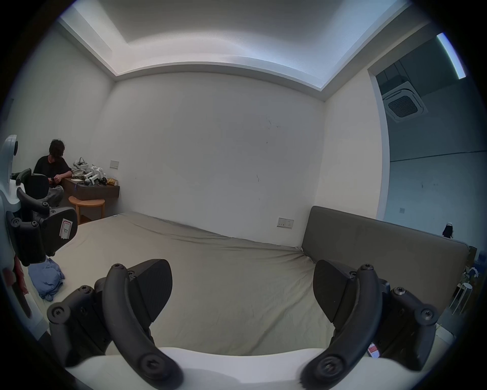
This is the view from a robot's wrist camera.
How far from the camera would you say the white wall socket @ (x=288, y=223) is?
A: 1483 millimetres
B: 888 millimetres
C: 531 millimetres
A
